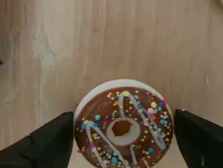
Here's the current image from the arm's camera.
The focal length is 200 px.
| width (the tiny brown donut at x=124, y=129) | 5 cm |
| camera depth of the tiny brown donut at x=124, y=129 | 10 cm |
